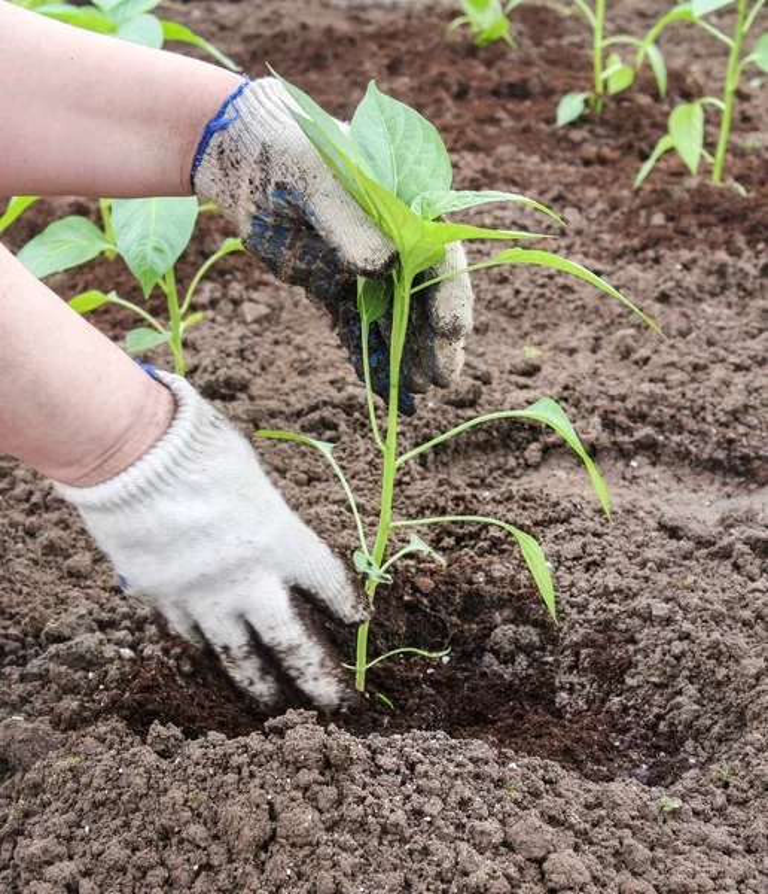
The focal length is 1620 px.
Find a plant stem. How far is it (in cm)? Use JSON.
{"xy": [387, 458], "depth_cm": 95.5}
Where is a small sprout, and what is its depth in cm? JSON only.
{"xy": [143, 260], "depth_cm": 105.6}
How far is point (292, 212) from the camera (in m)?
0.975
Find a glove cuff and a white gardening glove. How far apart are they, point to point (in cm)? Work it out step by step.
Glove cuff: at (161, 456), depth ≈ 91.6 cm
White gardening glove: at (224, 555), depth ≈ 94.7 cm
Gap in the image plane ≈ 6.6 cm
Depth gap = 94.7 - 91.6 = 3.1 cm
Distance = sqrt(gap in the image plane^2 + depth gap^2) = sqrt(6.6^2 + 3.1^2) = 7.3 cm
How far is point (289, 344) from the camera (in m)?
1.372
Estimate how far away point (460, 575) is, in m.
1.102
